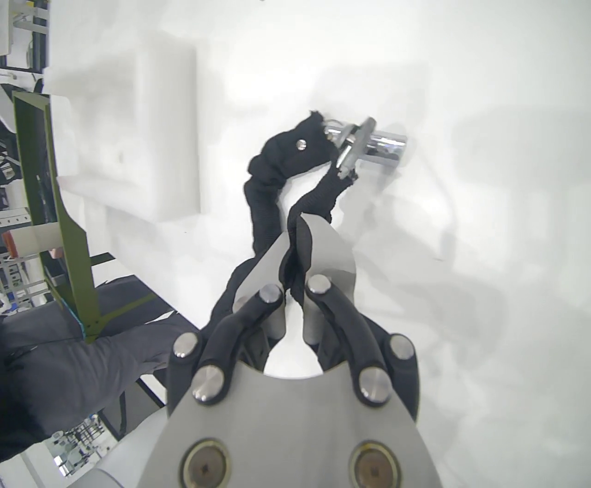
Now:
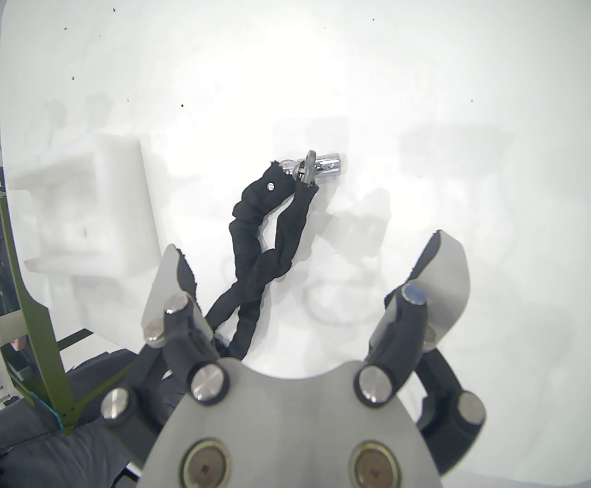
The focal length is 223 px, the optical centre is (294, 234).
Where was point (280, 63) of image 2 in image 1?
out of view
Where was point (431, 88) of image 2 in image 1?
out of view
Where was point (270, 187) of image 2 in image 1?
moved
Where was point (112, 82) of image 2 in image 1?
out of view
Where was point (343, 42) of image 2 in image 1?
out of view
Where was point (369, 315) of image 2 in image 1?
[452, 349]
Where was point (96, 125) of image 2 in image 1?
[148, 25]
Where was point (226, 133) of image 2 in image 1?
[319, 49]
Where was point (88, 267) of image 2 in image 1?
[119, 199]
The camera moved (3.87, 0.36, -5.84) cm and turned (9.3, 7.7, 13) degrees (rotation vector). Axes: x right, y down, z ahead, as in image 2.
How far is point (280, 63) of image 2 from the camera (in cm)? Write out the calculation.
Same point in image 1: out of view, so can't triangulate
Depth by eye ~ 19.1 cm
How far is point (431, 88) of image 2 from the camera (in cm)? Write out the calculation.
Same point in image 1: out of view, so can't triangulate
Depth by eye ~ 16.1 cm
